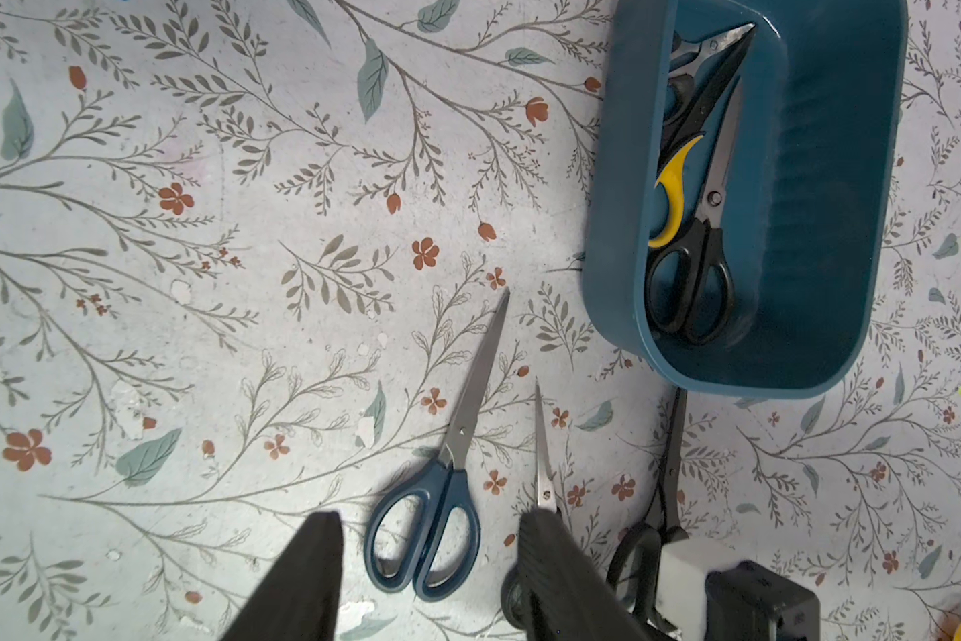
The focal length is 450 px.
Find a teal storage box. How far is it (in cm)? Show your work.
Location: (833, 159)
Edges: (600, 118), (893, 155)
Size in the image = sqrt((893 - 600)**2 + (155 - 118)**2) = 295 px
Physical size ~ 17.0 cm
Distance = focal length * physical size / size in the image = 450 * 17.0 / 295 = 25.9 cm
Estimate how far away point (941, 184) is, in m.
0.34
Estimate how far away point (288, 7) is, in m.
0.22
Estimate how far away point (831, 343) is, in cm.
26.1
